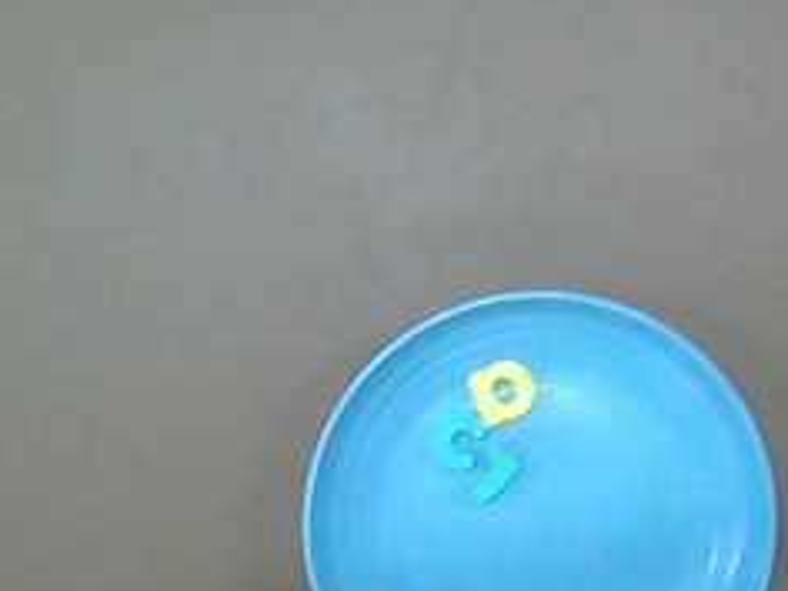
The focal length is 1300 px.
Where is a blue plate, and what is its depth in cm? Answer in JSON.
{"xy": [542, 485], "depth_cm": 56.0}
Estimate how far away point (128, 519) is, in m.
0.556
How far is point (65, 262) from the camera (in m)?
0.541
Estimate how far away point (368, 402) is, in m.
0.540
